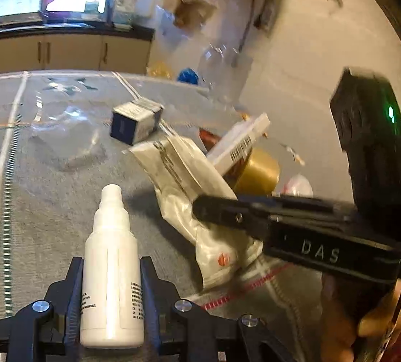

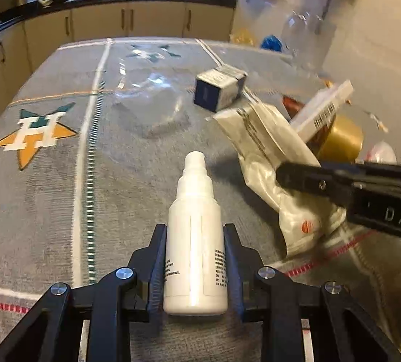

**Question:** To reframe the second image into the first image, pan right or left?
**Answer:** right

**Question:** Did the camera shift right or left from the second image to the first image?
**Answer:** right

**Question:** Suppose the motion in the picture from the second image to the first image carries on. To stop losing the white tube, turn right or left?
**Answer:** left

